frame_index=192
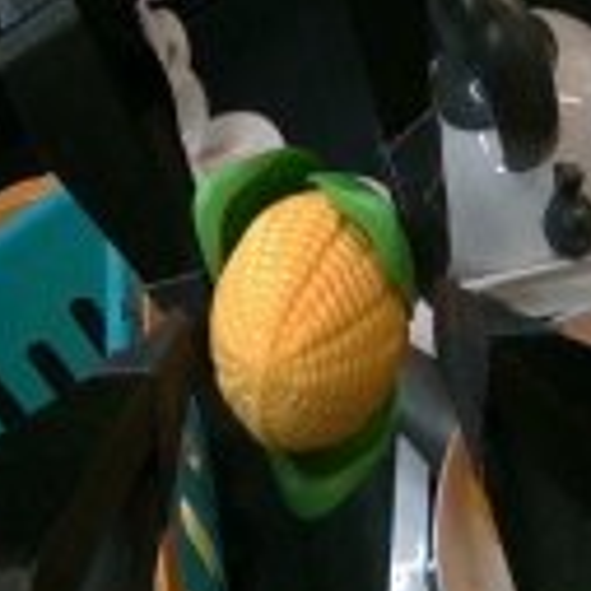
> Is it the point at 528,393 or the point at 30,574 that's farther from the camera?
It would be the point at 528,393.
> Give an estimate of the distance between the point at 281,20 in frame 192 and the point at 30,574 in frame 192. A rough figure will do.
roughly 55 cm
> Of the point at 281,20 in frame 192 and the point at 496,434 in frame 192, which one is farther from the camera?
I think the point at 281,20 in frame 192.
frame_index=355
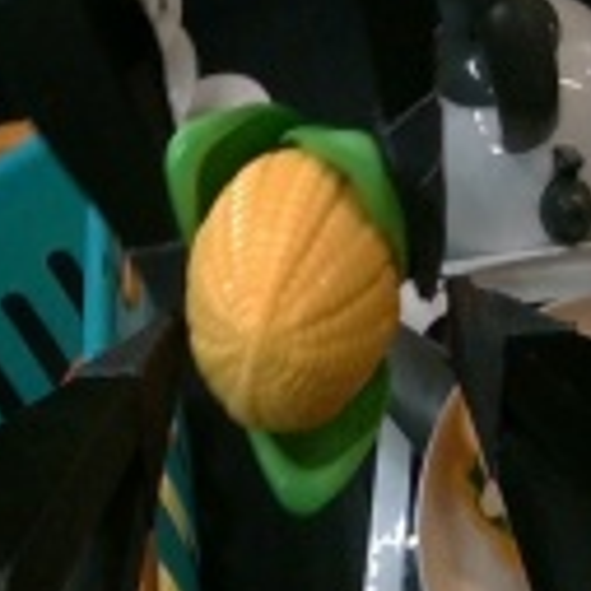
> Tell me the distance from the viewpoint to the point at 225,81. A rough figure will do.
About 52 cm.
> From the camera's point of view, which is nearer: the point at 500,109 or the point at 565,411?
The point at 565,411 sits closer.
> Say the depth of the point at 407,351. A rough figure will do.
Maybe 28 cm.
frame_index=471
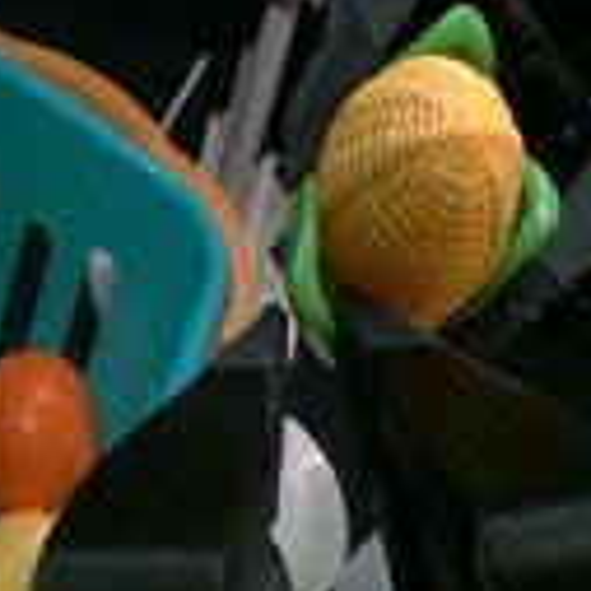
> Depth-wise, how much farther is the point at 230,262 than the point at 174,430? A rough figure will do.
That's about 20 cm.
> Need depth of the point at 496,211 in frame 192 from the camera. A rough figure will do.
It's about 32 cm away.
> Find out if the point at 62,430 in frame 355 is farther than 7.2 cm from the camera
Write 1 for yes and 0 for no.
1
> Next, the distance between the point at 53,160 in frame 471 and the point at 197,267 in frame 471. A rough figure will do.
Close to 8 cm.
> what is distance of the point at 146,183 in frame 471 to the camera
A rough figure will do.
About 31 cm.
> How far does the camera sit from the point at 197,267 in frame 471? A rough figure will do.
The point at 197,267 in frame 471 sits about 30 cm away.
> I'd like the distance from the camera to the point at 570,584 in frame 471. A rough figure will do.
Maybe 7 cm.
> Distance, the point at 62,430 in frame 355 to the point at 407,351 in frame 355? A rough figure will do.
Close to 19 cm.
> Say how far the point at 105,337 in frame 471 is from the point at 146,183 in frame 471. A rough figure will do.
That's roughly 6 cm.
